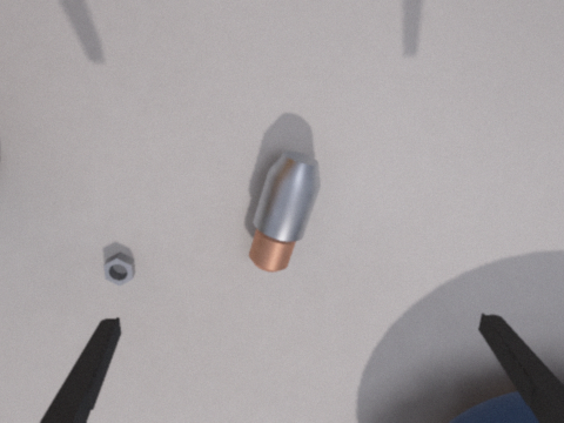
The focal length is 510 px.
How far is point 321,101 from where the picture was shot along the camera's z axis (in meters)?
0.16

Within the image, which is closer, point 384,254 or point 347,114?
point 347,114

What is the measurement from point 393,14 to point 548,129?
0.06 m

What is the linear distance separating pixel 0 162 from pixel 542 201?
0.18 metres

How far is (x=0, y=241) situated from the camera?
173 mm

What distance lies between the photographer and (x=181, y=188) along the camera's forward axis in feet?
0.56

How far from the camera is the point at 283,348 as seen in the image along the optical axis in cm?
19.8

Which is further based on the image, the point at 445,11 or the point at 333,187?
the point at 333,187

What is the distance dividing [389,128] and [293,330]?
0.08m

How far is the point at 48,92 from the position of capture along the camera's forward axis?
0.15 metres

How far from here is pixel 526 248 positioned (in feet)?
0.61

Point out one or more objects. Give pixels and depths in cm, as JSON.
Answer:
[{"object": "nut", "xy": [114, 274], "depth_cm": 17.8}, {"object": "plug", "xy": [284, 209], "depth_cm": 15.6}]

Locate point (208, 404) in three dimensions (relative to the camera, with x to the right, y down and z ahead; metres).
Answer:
(-0.030, 0.079, 0.207)

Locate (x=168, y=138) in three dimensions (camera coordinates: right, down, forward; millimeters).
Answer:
(-36, -24, 162)

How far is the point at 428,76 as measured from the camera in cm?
16.0

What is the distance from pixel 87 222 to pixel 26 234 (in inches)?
0.87

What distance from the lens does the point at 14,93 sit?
15.3 cm

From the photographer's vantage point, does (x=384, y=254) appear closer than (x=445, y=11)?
No
